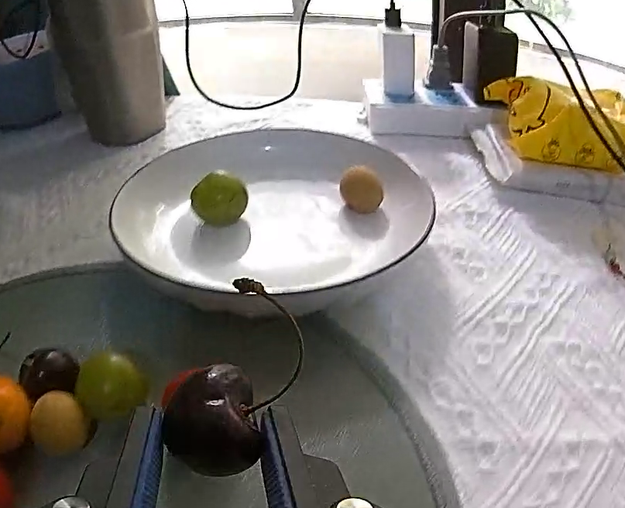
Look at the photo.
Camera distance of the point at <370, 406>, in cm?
~18.6 cm
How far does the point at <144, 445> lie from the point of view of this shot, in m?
~0.092 m
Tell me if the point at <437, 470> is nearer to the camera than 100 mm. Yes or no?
No
